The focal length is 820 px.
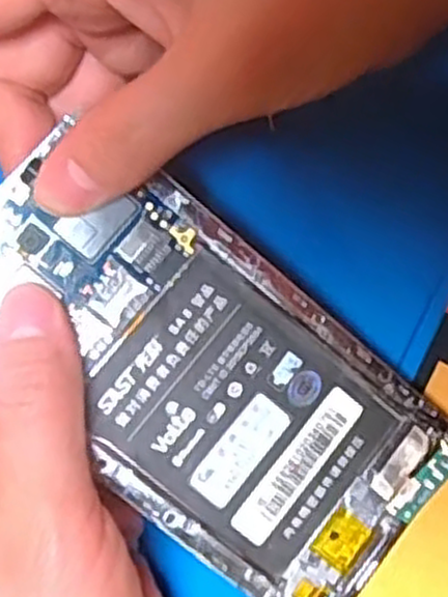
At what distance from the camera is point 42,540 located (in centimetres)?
17.7

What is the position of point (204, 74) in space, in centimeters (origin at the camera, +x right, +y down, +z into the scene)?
(-0.4, -5.0, 17.7)

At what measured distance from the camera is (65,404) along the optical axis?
192 mm

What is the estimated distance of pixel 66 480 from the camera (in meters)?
0.185

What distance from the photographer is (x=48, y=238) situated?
0.208 metres

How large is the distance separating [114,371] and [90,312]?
1.7 cm

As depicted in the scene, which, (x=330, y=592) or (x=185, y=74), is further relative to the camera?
(x=330, y=592)

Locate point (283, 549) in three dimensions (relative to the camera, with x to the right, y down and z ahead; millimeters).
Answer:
(16, 67, 224)

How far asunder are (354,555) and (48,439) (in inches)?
3.66

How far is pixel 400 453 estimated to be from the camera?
0.230 metres

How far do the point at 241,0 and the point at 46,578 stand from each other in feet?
0.419

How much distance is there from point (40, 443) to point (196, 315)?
54 millimetres

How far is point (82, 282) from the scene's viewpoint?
0.210 meters

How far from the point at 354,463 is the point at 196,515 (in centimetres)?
4.5

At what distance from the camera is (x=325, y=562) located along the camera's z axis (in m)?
0.226

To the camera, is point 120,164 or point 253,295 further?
point 253,295

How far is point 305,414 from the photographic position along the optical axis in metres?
0.225

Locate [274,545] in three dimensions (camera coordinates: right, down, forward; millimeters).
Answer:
(14, 66, 224)

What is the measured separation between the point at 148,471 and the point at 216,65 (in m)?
0.105

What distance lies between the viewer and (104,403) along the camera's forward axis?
21.5 centimetres

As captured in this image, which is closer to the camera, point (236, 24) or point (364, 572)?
point (236, 24)
